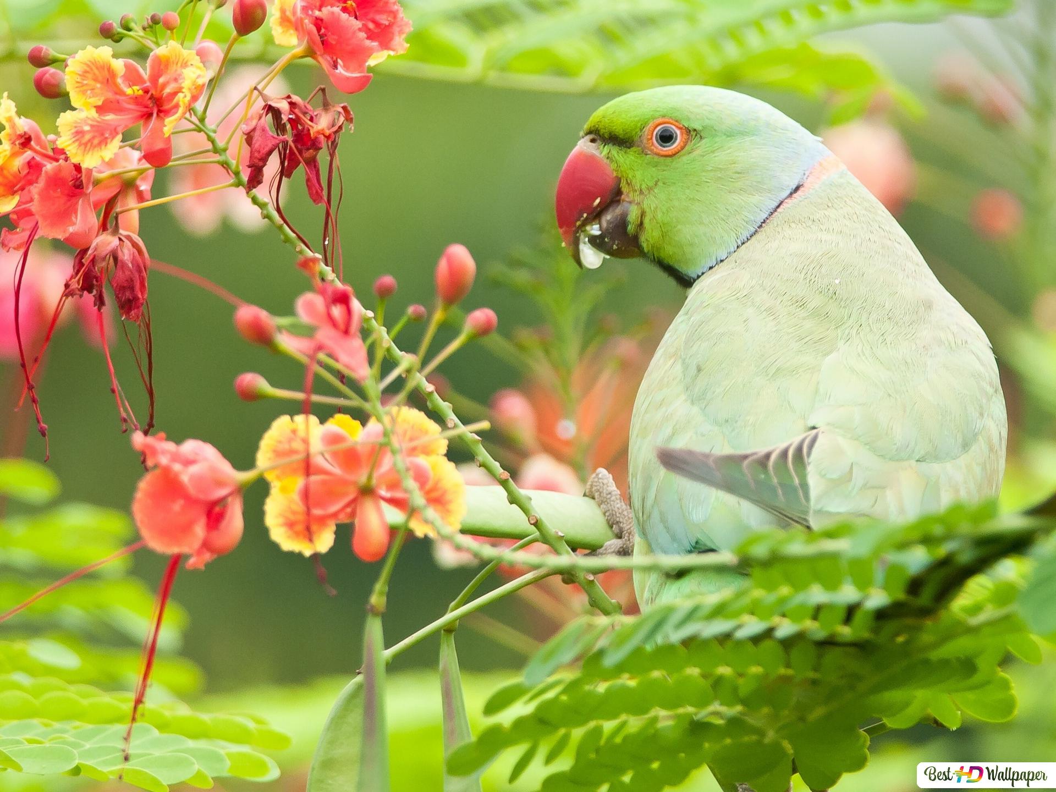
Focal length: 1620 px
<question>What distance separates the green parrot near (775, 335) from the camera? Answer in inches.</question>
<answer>13.9</answer>
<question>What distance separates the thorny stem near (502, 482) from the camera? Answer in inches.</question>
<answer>11.1</answer>
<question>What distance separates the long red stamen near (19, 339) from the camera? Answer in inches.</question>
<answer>11.3</answer>
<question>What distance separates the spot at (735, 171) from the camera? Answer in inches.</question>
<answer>16.4</answer>
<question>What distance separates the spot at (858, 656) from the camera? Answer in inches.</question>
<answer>10.8</answer>
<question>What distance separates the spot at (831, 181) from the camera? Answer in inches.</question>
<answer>16.3</answer>
